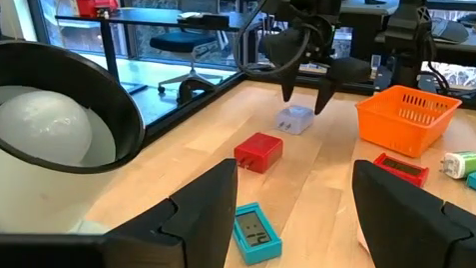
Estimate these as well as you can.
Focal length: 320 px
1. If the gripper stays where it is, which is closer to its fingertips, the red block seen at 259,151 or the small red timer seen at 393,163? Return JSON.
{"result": "red block"}
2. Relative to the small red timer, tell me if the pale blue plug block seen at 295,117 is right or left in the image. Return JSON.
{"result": "left"}
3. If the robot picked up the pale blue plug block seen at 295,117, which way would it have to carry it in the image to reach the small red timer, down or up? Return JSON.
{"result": "down"}
